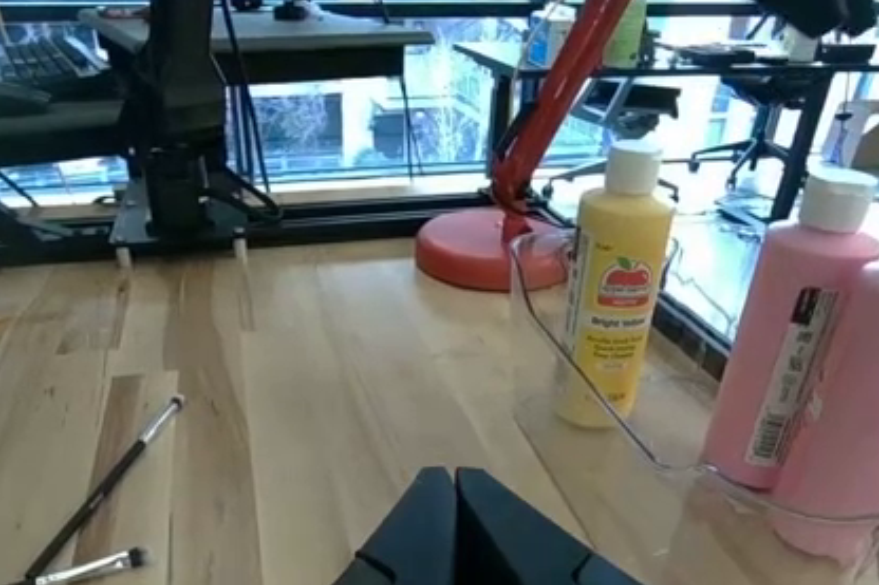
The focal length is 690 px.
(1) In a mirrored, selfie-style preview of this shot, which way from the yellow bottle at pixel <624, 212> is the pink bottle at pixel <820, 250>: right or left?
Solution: left
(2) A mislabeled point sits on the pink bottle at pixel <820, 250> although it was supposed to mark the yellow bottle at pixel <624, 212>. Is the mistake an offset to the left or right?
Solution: right
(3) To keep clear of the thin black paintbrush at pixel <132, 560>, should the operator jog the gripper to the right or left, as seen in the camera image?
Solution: right
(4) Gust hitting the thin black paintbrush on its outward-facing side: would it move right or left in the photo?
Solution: right
